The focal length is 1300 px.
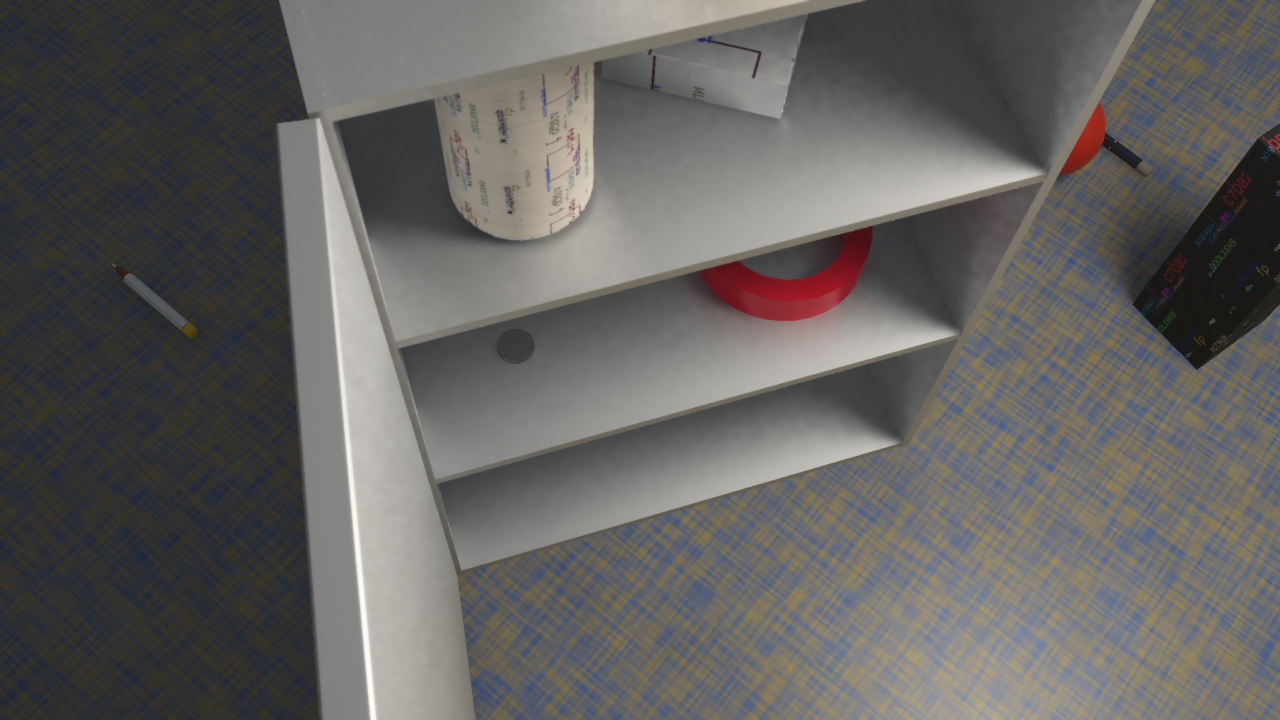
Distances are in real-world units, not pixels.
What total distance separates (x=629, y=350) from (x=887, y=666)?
10.89 inches

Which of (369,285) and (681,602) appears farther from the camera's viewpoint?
(681,602)

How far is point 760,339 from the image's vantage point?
748mm

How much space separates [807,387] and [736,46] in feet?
1.174

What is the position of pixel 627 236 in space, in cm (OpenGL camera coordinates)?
(-0.6, 5.6, -58.8)

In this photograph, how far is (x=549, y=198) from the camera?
0.557 meters

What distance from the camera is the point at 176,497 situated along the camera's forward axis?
2.851 feet

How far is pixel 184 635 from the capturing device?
82.7cm

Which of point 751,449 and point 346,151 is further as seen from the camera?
point 751,449

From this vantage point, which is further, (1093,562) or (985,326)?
(985,326)

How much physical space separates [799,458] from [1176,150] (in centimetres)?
41.7

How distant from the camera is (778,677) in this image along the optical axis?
2.716 feet

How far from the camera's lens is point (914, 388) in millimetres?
848

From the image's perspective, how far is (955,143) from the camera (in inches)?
24.32

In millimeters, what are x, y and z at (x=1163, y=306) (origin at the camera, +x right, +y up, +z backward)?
(376, 38, -933)

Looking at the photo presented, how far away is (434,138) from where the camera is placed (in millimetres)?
609

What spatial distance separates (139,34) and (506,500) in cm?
50.7
